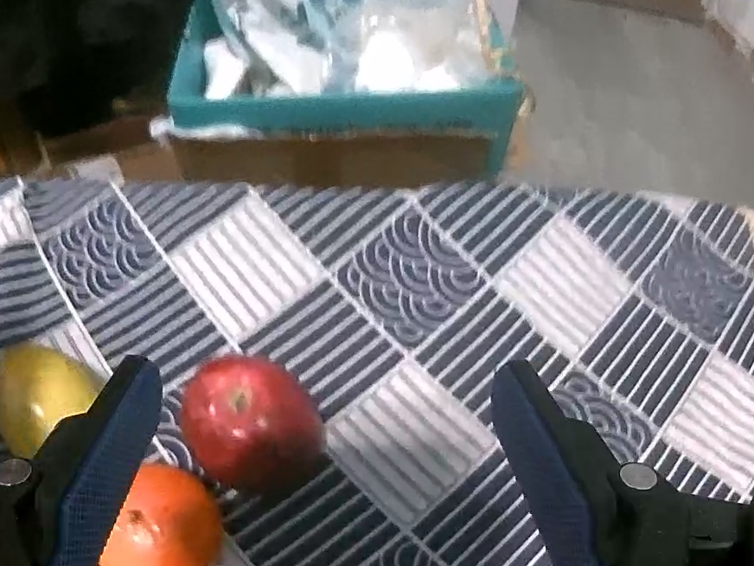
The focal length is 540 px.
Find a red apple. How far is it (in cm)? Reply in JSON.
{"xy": [250, 425], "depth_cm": 22.9}
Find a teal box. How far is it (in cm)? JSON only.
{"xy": [485, 108], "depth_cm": 49.6}
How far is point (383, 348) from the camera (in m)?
0.31
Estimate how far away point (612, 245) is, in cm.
32.9
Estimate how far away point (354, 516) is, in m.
0.25
